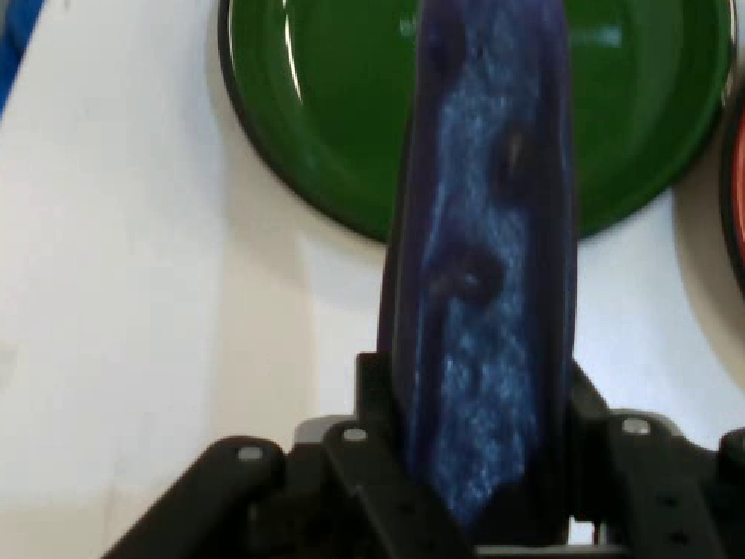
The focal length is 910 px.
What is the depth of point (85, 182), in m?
0.424
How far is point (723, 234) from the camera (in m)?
0.404
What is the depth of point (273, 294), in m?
0.408
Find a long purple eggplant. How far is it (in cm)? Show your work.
Position in the image: (479, 279)
Edge pixels: (396, 206), (573, 213)
Size in the image = √((573 − 396)² + (213 − 206)²) = 177 px
True size ≈ 3.1 cm
Distance from the camera = focal length × true size ÷ size in the image = 910 × 3.1 ÷ 177 = 15.9 cm
